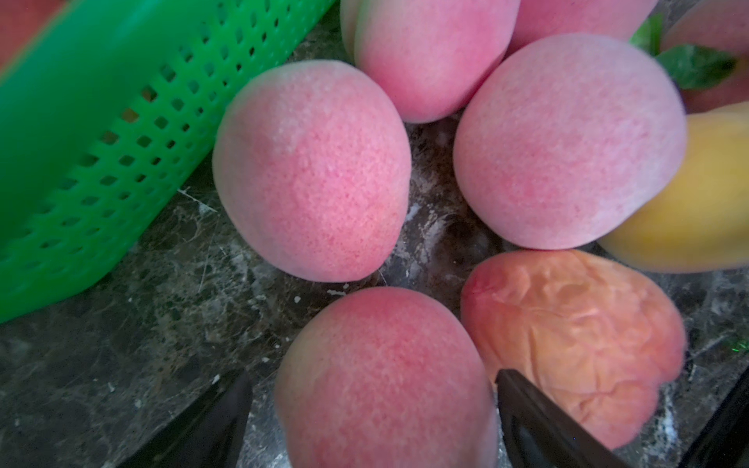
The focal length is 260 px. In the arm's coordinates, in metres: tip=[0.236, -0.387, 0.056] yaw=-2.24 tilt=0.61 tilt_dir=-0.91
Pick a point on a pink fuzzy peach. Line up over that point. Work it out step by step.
Pink fuzzy peach: at (384, 372)
Where the gripper would land: (372, 380)
Offset right in the image ≈ -0.001 m
Offset up in the image ≈ 0.011 m
Image right, in the arm's axes = (cos(yaw), sin(yaw)) = (cos(-2.24), sin(-2.24)) = (-0.620, -0.784)
Image up, in the arm's axes = (-sin(yaw), cos(yaw)) = (0.784, -0.620)
Move = offset right * image right + offset up * image up = -0.001 * (-0.620, -0.784) + 0.011 * (0.784, -0.620) = (0.009, -0.006) m
Goal = tip + move = (0.236, -0.387) + (0.009, -0.006) = (0.245, -0.393) m
Distance to move = sqrt(0.009^2 + (-0.006)^2) = 0.011 m
Already lined up (within 0.02 m)? 0.011 < 0.02, so yes
